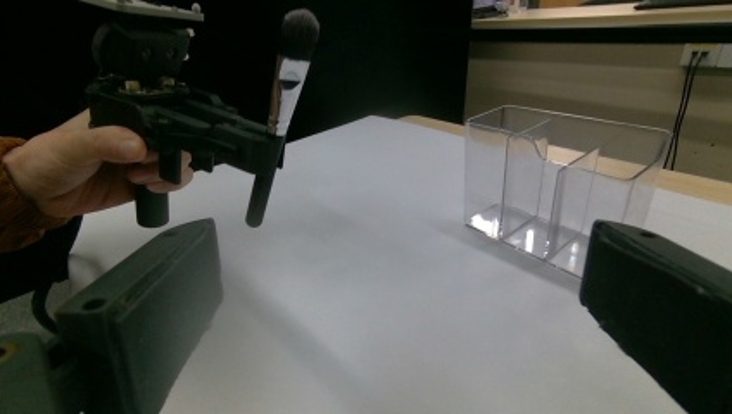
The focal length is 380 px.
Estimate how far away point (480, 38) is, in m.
1.255
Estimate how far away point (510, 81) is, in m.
1.618
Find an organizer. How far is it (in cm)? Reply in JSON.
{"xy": [560, 187], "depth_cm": 25.8}
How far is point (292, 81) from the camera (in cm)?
20.6
